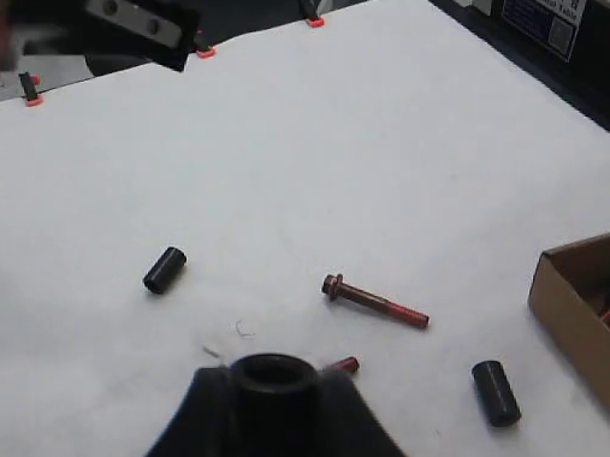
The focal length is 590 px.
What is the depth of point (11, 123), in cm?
62.0
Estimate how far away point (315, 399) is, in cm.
10.2
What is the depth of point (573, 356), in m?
0.361
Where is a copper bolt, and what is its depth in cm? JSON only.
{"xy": [333, 288], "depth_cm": 40.8}
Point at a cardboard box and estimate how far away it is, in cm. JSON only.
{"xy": [574, 276], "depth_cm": 38.0}
